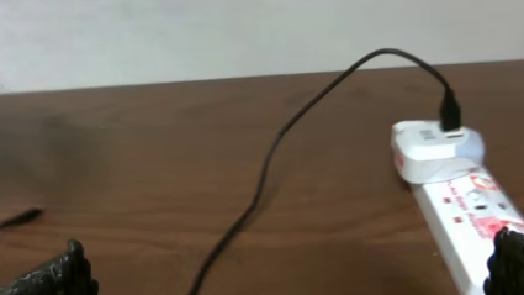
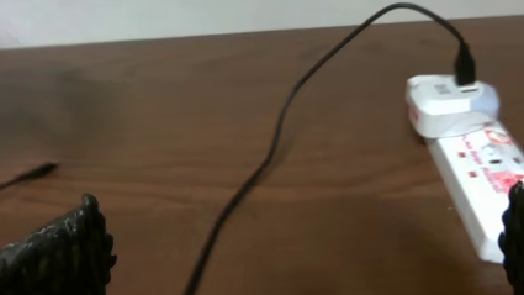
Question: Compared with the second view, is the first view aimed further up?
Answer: Yes.

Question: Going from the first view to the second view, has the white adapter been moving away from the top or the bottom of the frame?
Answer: The bottom.

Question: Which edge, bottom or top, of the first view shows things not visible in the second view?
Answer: Top.

